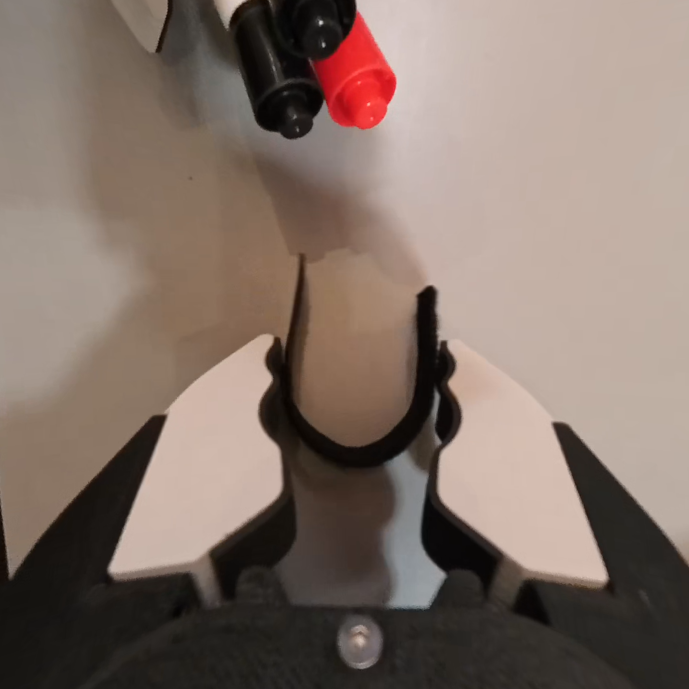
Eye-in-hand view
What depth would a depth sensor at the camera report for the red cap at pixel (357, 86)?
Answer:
4.0 inches.
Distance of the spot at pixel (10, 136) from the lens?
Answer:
6.5 inches.
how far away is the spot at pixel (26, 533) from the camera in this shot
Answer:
5.6 inches.
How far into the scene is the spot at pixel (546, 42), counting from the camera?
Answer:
6.8 inches.
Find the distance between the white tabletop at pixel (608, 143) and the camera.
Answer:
6.6 inches.
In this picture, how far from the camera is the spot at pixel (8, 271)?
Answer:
6.2 inches.
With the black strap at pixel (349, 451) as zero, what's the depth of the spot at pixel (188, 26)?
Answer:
1.1 inches.
